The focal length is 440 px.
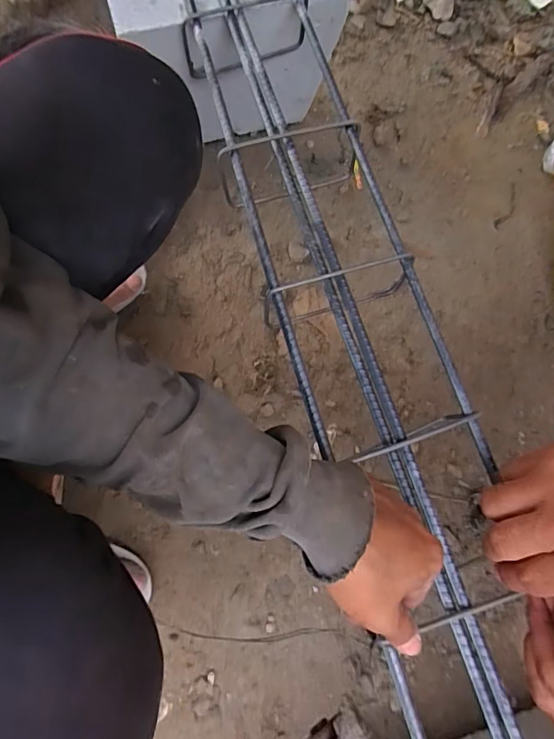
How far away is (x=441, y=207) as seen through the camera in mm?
649

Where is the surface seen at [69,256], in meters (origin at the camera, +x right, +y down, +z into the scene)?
(-0.127, -0.071, 0.258)

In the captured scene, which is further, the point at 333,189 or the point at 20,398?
the point at 333,189

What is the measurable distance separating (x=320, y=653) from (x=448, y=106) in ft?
2.59

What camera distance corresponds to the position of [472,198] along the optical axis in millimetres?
656

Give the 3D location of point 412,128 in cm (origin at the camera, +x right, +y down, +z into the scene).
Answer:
(21.2, -38.5, 66.5)

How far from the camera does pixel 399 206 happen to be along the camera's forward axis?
0.65m

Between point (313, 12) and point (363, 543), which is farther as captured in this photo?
point (313, 12)

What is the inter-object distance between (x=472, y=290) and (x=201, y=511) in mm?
519

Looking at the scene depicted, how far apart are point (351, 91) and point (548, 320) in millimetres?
461

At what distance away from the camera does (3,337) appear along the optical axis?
22.0 cm

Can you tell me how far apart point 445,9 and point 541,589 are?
32.92 inches

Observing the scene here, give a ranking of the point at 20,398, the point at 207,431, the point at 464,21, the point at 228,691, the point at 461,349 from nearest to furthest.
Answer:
the point at 20,398, the point at 207,431, the point at 228,691, the point at 461,349, the point at 464,21

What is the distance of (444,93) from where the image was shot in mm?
683

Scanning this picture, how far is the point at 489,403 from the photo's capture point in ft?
2.01

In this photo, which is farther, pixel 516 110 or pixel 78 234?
pixel 516 110

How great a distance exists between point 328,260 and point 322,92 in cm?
42.5

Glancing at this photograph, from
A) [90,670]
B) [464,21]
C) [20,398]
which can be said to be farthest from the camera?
[464,21]

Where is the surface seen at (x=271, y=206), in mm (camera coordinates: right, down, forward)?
(-10, -254, 653)

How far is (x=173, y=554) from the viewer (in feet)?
1.87

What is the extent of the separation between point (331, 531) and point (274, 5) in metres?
0.51

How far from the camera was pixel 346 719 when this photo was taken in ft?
0.99

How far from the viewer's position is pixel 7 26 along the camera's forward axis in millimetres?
618
